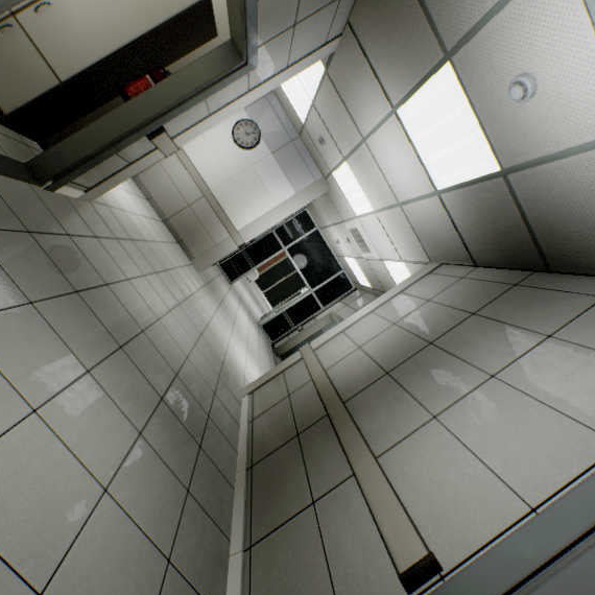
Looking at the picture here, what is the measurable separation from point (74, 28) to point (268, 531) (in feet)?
13.7

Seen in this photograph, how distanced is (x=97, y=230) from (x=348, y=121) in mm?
3451

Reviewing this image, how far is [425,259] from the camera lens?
16.3 ft

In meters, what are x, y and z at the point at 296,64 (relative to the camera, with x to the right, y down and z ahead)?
(0.00, -2.51, 3.55)

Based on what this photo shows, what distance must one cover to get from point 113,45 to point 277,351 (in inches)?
318

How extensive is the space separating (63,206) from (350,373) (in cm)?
314

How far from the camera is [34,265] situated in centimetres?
217

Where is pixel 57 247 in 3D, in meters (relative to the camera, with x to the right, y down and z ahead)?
(-1.81, -0.38, 2.55)

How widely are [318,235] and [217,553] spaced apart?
9190 mm

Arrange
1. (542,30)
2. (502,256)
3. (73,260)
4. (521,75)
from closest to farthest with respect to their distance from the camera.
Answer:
(542,30)
(521,75)
(73,260)
(502,256)

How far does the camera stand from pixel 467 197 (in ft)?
10.8

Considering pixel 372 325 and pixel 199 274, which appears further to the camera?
pixel 199 274

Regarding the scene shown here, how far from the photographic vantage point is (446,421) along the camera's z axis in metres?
2.16

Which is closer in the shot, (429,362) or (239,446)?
(429,362)

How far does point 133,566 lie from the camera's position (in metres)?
1.53

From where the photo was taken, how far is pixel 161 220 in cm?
666

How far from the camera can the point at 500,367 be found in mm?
2282

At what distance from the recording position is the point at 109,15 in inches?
110

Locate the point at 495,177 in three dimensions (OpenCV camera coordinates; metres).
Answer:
(1.71, -1.03, 2.83)

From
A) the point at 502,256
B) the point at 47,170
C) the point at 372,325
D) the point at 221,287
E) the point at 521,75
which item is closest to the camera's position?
the point at 521,75

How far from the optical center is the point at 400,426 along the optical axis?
92.8 inches

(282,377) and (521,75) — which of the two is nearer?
(521,75)

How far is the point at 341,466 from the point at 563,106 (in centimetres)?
272
